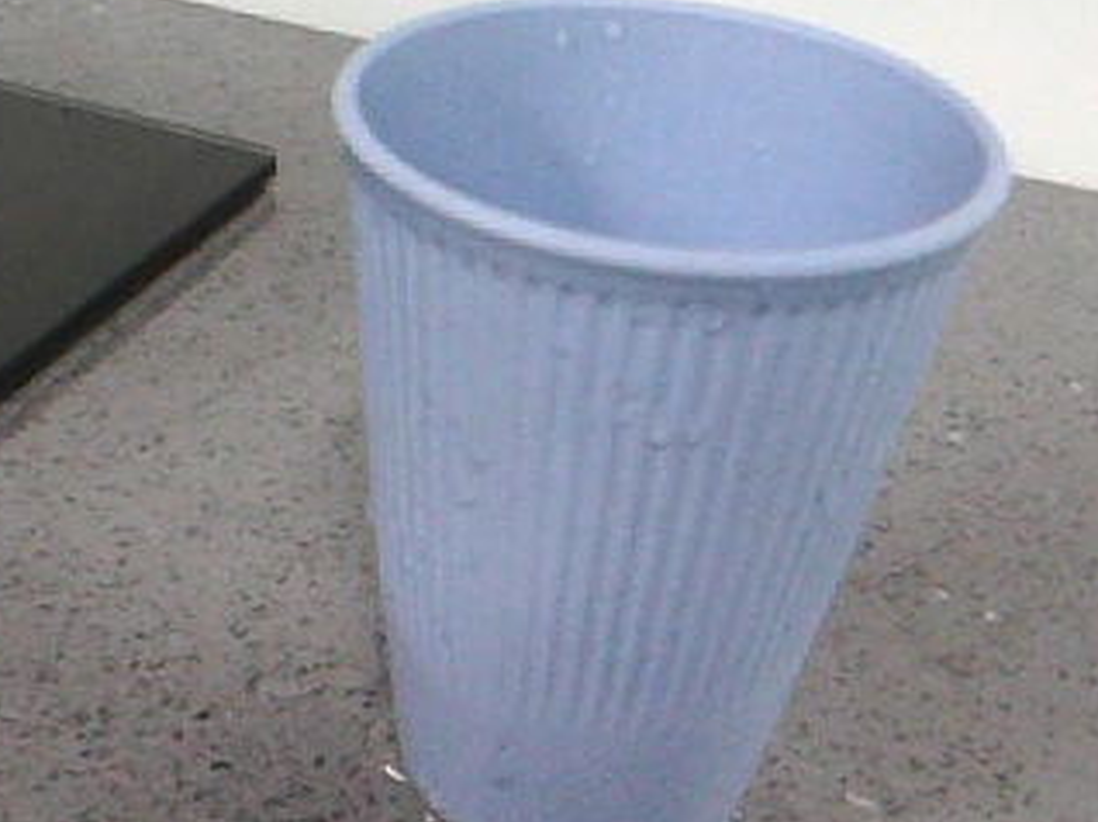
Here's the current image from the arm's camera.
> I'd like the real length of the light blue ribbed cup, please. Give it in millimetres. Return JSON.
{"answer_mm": 115}
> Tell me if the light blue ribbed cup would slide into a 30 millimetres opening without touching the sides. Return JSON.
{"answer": false}
